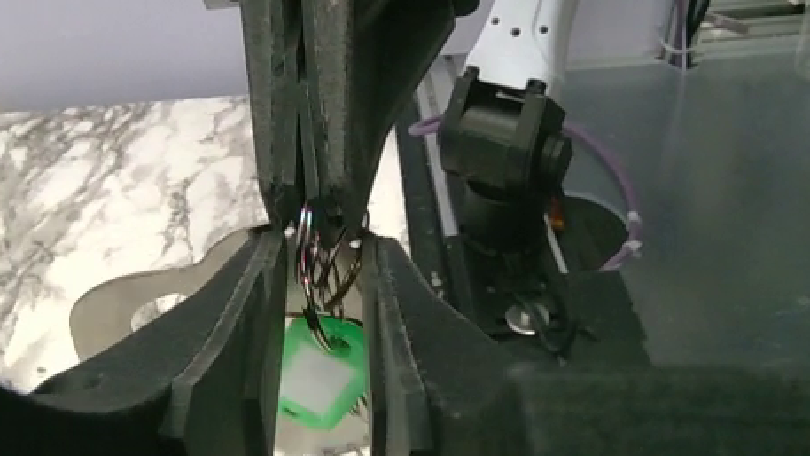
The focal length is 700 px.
Query: Tell me how far the end effector's fingertips are from the green key located at (318, 375). I need it in centimetres. A rough figure will do. Just the number.
Result: 3
